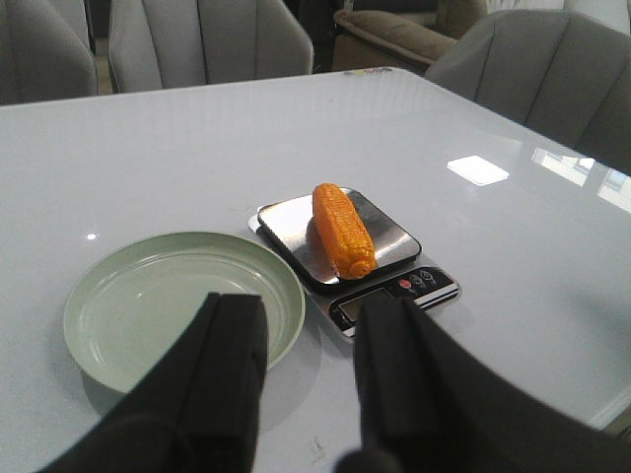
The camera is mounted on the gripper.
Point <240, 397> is twenty-seven centimetres above the tabletop.
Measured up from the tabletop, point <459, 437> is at twenty-seven centimetres.
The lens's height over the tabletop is thirty-four centimetres.
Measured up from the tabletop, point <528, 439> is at twenty-eight centimetres.
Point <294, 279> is three centimetres above the tabletop.
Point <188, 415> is twenty-seven centimetres above the tabletop.
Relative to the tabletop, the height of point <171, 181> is zero centimetres.
